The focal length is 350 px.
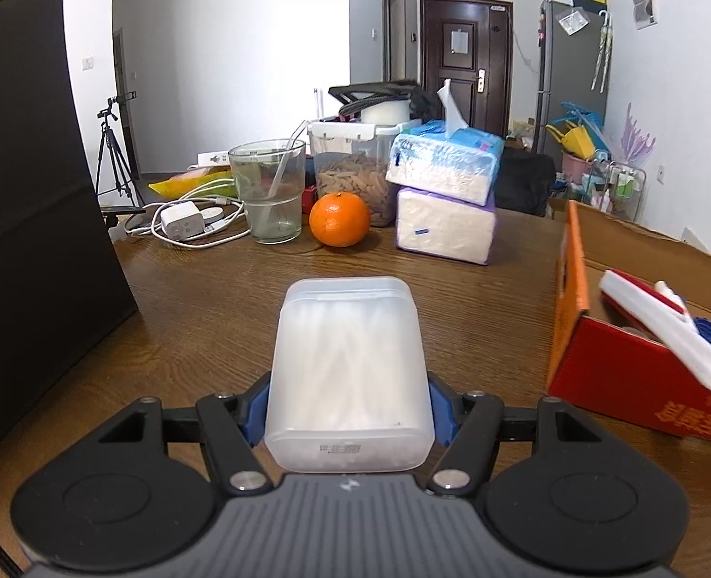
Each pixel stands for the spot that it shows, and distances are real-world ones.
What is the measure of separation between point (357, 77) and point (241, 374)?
2.754 meters

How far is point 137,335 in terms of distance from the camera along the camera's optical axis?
260 millimetres

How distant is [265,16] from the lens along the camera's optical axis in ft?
6.912

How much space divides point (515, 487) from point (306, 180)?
1.418 ft

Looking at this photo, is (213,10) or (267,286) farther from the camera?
(213,10)

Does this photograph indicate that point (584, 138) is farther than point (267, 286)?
Yes

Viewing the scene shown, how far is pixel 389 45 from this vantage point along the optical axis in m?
2.983

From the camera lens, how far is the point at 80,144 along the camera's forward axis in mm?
196

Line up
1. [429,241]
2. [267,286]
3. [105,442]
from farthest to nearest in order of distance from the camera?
1. [429,241]
2. [267,286]
3. [105,442]

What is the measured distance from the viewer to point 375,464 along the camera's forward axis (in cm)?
11.0

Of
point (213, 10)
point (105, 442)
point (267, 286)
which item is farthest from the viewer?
point (213, 10)

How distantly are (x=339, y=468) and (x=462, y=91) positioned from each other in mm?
4681

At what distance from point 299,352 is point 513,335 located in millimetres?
196

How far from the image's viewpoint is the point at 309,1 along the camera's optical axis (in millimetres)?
1947

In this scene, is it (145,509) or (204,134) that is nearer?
(145,509)

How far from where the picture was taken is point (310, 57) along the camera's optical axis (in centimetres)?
222.3

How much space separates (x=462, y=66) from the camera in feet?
11.787

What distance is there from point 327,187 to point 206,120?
3.192 m

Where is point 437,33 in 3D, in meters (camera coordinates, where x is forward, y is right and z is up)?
(3.445, 1.049, 3.229)

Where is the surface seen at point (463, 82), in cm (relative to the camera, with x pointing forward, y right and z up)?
(371.0, 136.7, 261.2)

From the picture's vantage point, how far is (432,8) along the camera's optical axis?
3.255 meters

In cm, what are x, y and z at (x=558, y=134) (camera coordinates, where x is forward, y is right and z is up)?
(207.1, 150.5, 114.7)

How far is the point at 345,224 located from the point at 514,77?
4.435m
